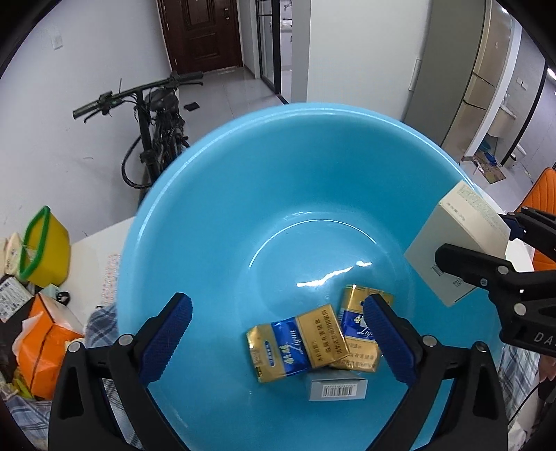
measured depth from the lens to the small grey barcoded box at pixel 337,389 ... 12.7 centimeters
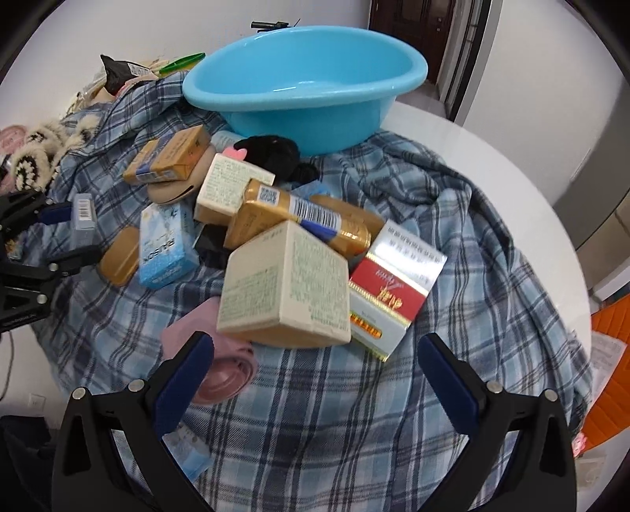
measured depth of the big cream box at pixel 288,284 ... 11.2 centimeters
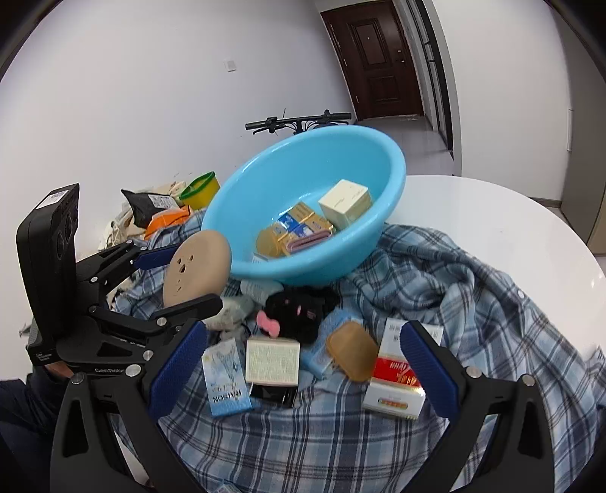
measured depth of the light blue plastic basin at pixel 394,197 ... 21.3 centimeters
